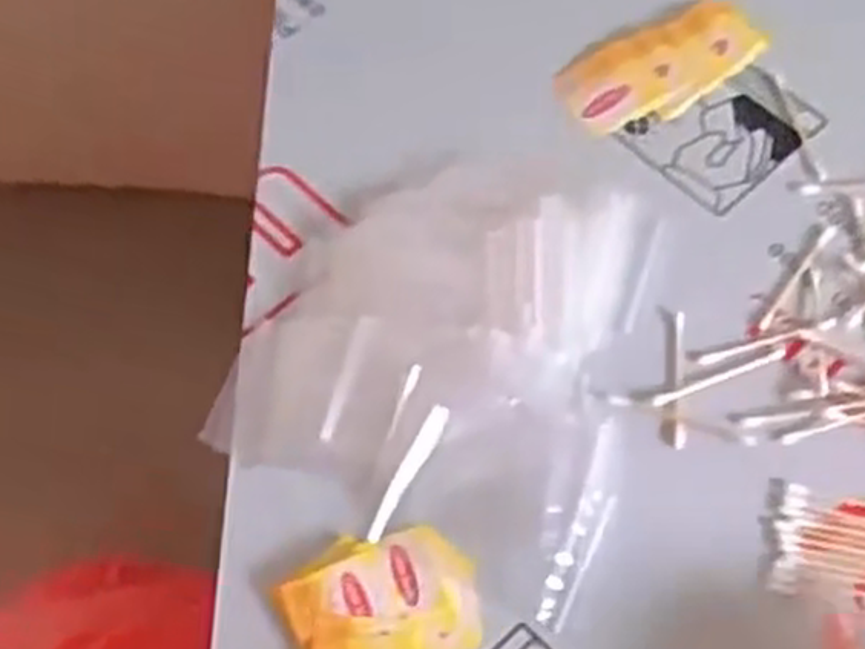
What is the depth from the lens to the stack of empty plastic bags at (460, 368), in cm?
54.5
